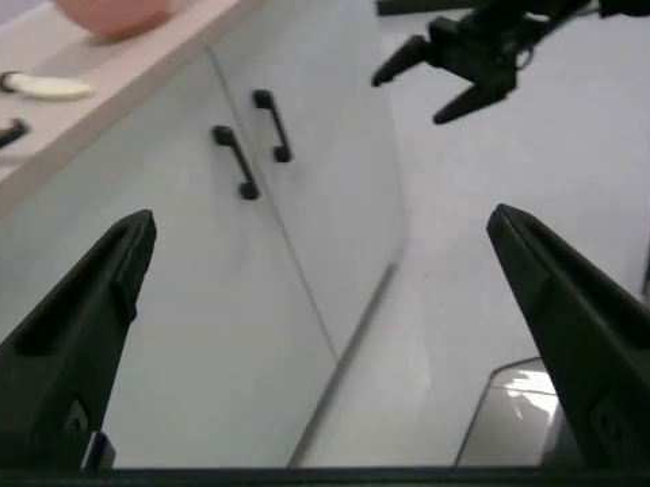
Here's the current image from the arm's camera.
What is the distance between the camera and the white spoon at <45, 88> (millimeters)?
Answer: 398 mm.
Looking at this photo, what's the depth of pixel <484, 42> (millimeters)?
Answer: 476 mm.
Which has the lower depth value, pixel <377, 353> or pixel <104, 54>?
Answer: Pixel <104, 54>.
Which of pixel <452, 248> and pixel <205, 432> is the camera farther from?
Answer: Pixel <452, 248>.
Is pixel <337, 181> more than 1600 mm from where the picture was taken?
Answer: No.
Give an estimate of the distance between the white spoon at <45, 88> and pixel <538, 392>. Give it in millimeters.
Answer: 709 mm.
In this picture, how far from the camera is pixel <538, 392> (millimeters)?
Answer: 636 mm.
